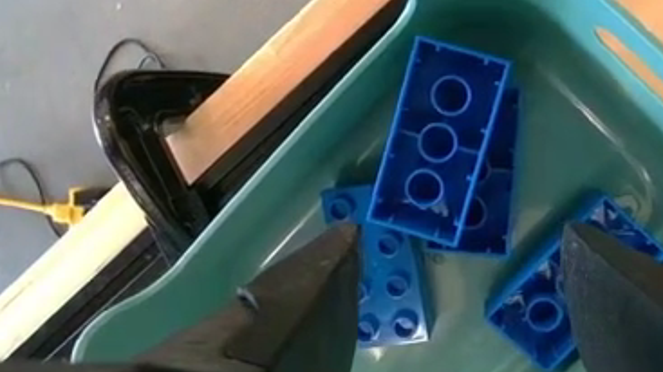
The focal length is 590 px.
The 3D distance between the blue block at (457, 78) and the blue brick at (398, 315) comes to 4 inches.
